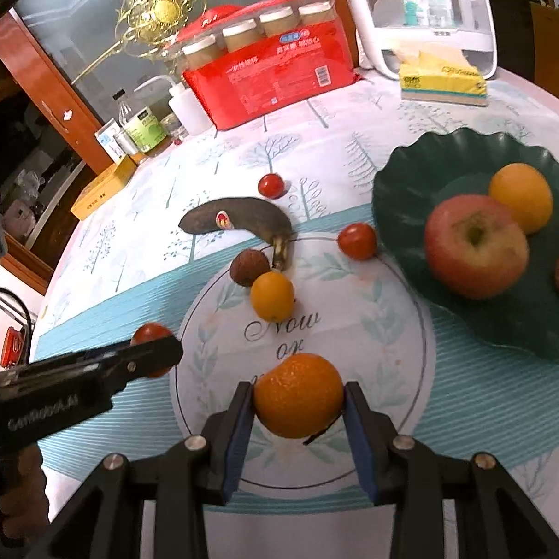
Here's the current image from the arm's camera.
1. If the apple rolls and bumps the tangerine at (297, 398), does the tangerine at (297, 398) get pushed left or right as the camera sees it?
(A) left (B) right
(A)
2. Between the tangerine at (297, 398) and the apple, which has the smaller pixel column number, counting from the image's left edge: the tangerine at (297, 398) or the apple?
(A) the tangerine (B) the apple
(A)
